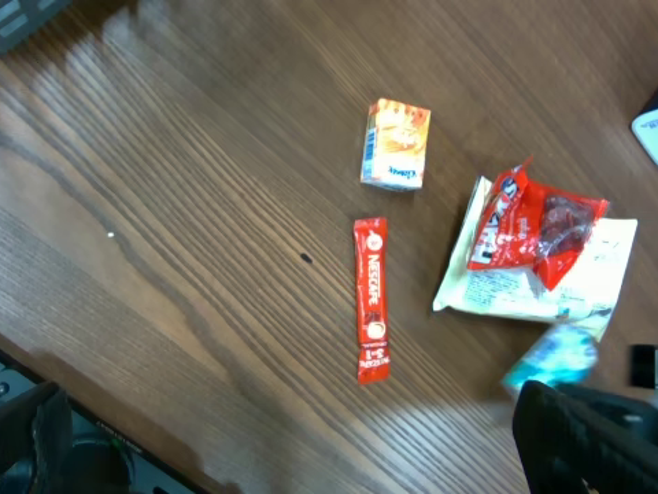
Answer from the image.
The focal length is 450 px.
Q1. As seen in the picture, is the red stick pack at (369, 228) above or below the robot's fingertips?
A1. above

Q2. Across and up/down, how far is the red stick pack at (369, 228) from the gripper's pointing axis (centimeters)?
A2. 7.1 cm right; 9.3 cm down

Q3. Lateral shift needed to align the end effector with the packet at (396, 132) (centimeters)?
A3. 9.3 cm right

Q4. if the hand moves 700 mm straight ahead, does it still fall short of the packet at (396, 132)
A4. no

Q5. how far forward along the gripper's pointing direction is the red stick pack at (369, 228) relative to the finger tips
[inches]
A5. 12.2 in

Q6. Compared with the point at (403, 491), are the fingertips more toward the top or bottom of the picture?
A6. top

